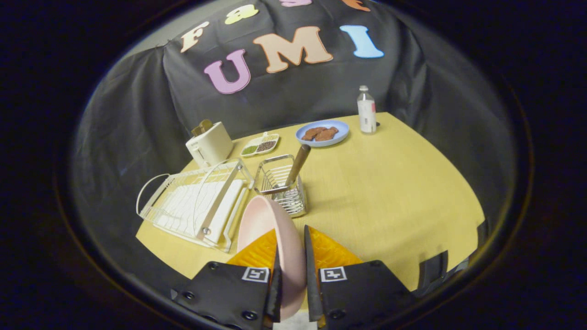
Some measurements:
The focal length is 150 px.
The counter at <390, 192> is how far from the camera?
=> approx. 26.3 cm
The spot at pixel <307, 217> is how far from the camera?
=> approx. 26.7 cm
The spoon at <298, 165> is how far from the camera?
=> approx. 20.4 cm
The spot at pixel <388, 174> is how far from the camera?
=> approx. 30.7 cm
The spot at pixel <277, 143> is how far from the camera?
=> approx. 59.3 cm
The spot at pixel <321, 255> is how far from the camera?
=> approx. 8.7 cm
